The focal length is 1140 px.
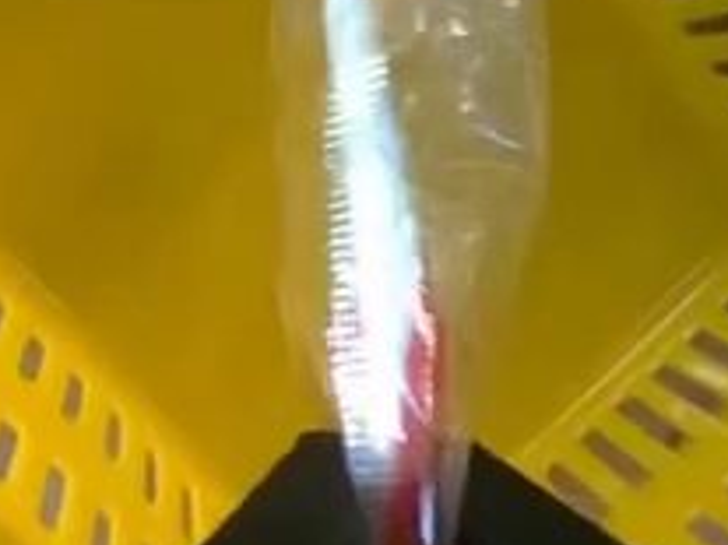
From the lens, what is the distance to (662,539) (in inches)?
5.82

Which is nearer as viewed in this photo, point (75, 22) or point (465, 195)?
point (465, 195)

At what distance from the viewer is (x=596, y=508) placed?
15.8cm

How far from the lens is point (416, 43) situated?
99mm

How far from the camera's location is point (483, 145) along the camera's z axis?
0.325 ft

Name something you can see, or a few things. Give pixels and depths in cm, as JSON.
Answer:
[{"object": "wrapped toothbrush", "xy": [385, 195], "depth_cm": 9.6}]

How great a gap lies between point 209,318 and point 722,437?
70mm

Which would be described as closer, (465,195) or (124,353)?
(465,195)

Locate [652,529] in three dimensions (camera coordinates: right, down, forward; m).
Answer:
(0.037, 0.033, 0.150)

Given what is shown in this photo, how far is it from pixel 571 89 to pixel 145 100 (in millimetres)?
59

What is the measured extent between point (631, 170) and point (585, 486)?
0.149ft

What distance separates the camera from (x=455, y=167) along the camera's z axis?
0.098 m

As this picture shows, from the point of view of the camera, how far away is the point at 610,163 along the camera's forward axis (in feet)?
0.544

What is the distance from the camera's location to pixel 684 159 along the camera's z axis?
17.0 cm

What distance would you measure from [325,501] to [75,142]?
2.81 inches

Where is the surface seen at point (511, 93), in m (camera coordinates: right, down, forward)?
(0.013, -0.015, 0.101)

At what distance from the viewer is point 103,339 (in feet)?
0.477
